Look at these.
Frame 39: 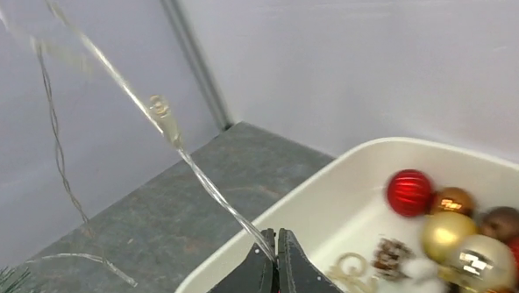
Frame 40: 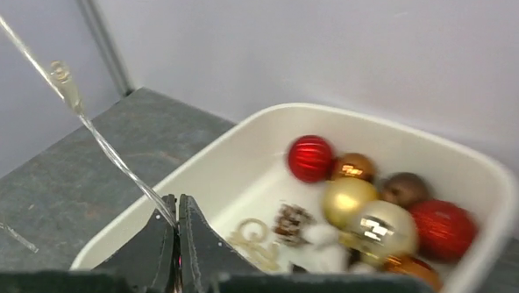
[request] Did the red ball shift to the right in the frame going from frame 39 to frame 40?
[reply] no
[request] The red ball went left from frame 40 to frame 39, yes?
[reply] no
